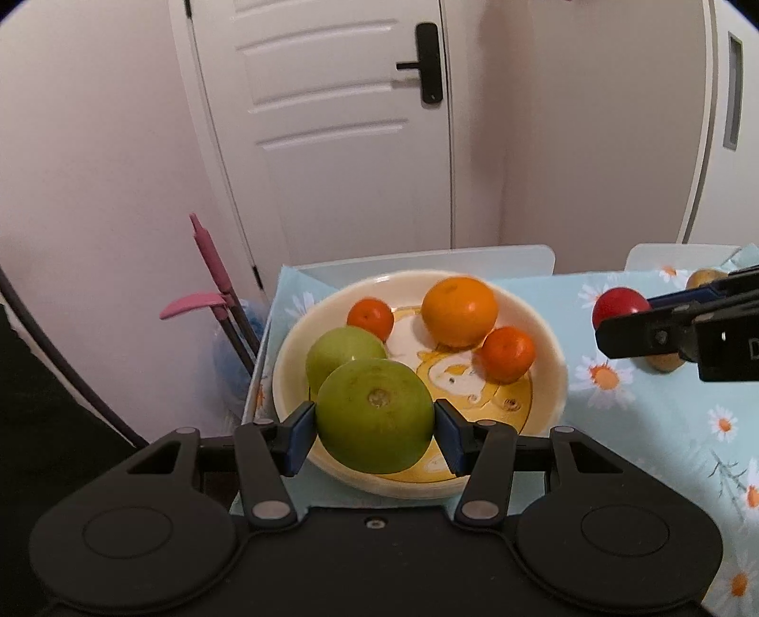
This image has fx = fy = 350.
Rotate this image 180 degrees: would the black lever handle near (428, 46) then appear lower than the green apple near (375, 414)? yes
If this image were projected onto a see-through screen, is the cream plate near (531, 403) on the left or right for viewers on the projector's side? right
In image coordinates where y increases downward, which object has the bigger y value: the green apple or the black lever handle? the green apple
